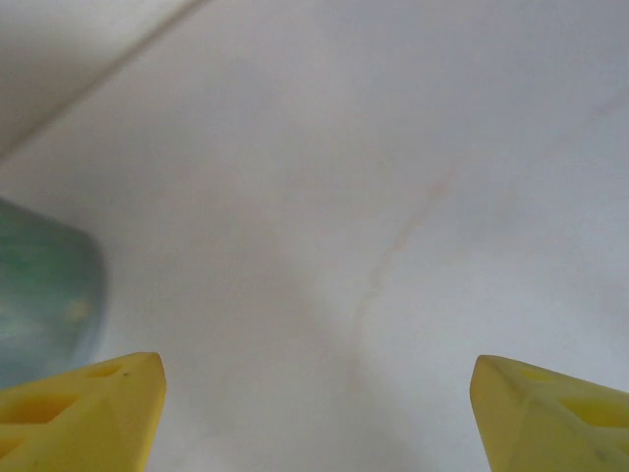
The approach depth from the fingertips to the green bottle is about 8.9 in.
The lateral shift required before the jaws line up with the green bottle is 9.4 in left.
